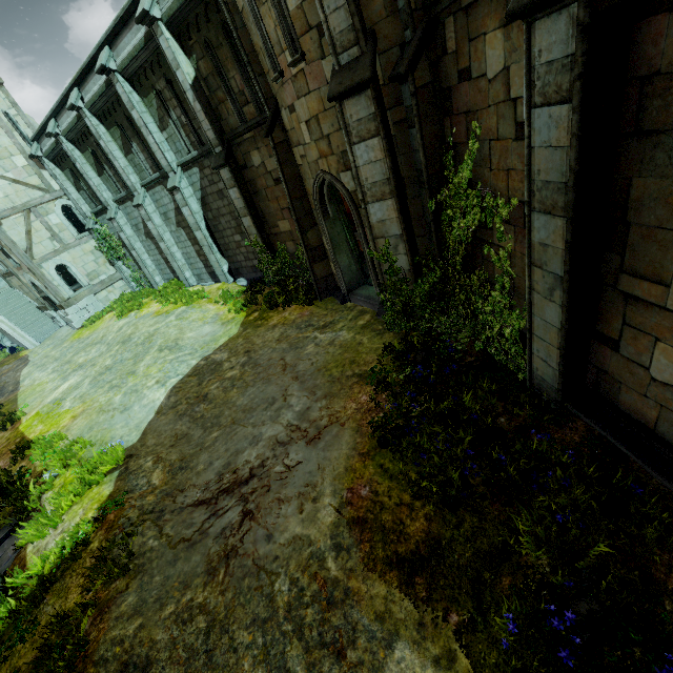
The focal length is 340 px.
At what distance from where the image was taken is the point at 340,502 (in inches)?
215

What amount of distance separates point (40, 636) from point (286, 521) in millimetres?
3976

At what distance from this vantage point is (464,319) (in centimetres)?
799

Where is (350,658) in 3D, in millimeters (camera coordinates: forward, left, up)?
(3855, -163, -3693)

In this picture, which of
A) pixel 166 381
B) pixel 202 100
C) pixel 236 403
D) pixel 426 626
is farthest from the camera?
pixel 202 100

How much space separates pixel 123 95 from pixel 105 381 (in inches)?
446

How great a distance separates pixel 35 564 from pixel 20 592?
43 cm

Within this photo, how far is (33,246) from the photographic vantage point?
20.1m

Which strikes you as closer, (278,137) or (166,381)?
(278,137)

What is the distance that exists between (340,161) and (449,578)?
8199 mm

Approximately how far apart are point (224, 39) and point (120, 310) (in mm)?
15038

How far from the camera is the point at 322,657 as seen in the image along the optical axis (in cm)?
396

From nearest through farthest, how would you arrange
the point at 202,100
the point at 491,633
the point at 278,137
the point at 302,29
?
1. the point at 491,633
2. the point at 302,29
3. the point at 278,137
4. the point at 202,100

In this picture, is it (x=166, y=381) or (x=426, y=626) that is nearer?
(x=426, y=626)

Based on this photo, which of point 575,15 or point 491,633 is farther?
point 491,633

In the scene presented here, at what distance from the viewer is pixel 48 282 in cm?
2070

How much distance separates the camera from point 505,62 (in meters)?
4.55

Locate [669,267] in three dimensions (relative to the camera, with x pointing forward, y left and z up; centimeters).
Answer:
(347, -343, 71)

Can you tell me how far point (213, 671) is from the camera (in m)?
4.25

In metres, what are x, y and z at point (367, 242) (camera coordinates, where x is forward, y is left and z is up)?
(8.77, -0.81, 2.45)

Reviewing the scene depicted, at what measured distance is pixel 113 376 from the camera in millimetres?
12320

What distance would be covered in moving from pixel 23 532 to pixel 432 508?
8468mm

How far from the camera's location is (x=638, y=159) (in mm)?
3383
